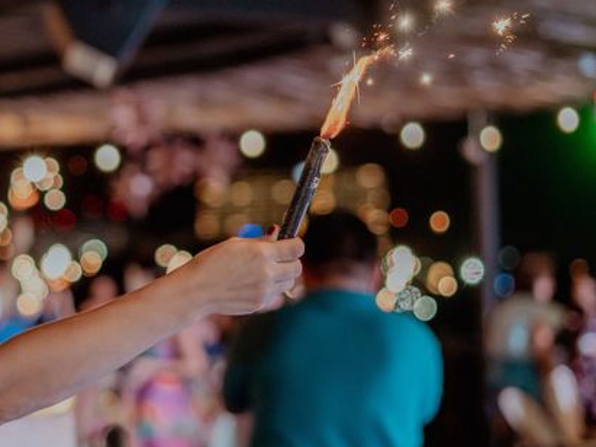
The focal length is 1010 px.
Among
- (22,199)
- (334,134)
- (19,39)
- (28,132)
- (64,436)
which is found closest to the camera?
(334,134)

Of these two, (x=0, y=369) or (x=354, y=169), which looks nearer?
(x=0, y=369)

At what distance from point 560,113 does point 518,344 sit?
2.98 m

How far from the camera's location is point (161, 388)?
6474mm

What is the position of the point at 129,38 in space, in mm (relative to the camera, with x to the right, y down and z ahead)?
(-963, -1058, 5740)

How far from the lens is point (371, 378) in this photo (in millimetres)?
2781

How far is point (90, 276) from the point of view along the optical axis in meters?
21.3

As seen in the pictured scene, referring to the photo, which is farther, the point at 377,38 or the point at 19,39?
the point at 19,39

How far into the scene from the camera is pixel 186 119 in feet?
40.7

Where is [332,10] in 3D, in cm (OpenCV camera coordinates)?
(22, -137, 653)

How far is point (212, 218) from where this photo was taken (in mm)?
22544

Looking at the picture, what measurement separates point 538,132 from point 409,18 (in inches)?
675

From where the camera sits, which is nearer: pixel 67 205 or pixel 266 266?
pixel 266 266

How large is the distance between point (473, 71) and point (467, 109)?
2814 mm

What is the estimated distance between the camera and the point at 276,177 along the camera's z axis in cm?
2153

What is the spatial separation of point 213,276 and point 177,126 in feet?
38.6

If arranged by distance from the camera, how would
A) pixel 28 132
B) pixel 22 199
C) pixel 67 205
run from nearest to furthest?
pixel 28 132, pixel 22 199, pixel 67 205

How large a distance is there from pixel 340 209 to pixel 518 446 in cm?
577

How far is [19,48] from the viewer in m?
8.79

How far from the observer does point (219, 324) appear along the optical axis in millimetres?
9874

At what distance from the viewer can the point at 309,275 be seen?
305 cm

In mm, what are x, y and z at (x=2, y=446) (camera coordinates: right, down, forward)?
(-1117, 840, 3805)

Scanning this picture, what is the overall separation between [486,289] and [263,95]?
3697 mm
